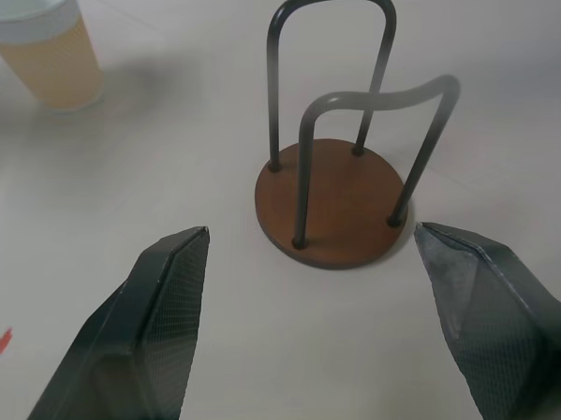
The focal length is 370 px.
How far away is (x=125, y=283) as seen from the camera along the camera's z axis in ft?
0.224

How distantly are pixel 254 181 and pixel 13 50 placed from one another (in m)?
0.187

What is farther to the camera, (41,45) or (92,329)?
(41,45)

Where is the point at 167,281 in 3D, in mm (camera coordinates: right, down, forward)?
(-21, 13, 69)

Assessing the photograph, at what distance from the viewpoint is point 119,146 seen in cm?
28.4

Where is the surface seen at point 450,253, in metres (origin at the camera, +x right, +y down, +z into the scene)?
(0.039, 0.010, 0.084)

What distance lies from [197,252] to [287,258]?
14.8 cm

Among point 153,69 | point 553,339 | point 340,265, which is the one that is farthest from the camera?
point 153,69

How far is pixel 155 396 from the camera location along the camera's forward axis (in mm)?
64

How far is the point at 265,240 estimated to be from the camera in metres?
0.242

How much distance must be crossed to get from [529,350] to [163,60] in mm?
356

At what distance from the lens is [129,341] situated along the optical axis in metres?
0.059

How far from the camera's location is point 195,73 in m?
0.332

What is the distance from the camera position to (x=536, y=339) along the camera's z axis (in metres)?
0.060

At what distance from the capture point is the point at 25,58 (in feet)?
0.833

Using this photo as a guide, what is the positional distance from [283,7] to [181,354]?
15.1 centimetres

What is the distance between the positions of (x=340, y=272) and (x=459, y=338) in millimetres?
151

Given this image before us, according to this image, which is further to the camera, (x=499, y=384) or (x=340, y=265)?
(x=340, y=265)

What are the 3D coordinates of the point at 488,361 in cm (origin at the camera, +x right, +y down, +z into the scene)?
(4.0, 2.9, 7.1)

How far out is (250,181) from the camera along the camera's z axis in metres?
0.269

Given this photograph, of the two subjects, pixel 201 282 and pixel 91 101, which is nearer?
pixel 201 282

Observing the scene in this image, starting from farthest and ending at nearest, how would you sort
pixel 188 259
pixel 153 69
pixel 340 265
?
pixel 153 69 > pixel 340 265 > pixel 188 259

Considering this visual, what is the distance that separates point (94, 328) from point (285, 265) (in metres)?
0.176
